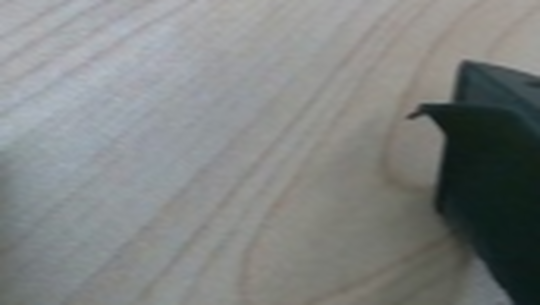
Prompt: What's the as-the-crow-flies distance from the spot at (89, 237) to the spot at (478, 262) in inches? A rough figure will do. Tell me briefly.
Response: Straight line: 2 in.

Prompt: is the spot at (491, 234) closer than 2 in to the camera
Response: no

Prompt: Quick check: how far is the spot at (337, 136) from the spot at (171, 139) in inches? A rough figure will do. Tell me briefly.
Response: Straight line: 1 in.

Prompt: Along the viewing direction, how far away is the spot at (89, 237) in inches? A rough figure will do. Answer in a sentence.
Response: Its depth is about 4 in.

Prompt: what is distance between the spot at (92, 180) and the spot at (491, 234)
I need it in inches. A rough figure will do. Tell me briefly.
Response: Somewhere around 2 in.

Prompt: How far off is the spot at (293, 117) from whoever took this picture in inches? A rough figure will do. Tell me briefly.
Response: 4 in from the camera.

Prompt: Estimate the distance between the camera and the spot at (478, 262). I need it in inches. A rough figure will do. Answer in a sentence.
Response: The depth is 4 in.

